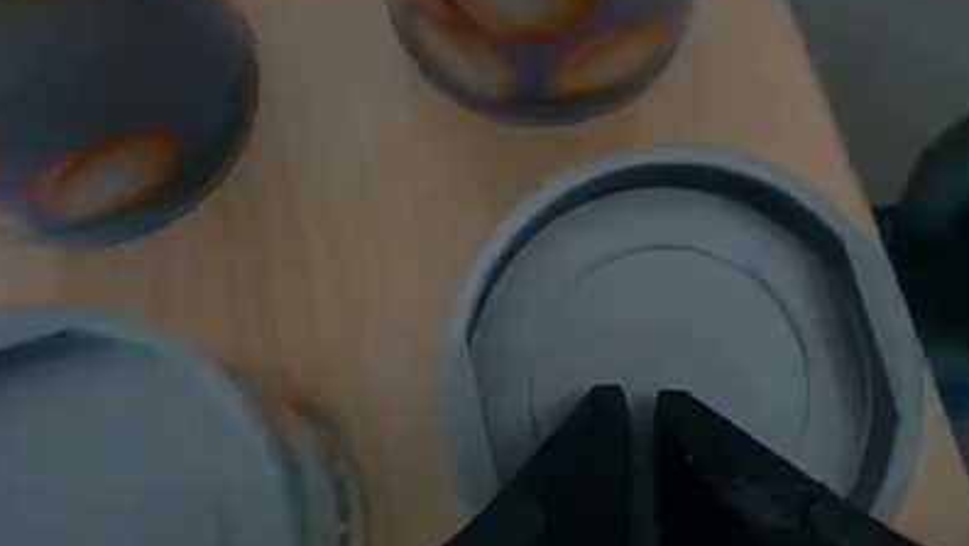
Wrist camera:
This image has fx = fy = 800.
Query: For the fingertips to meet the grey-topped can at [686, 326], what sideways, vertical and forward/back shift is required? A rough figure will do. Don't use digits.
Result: right one centimetre, up one centimetre, forward two centimetres
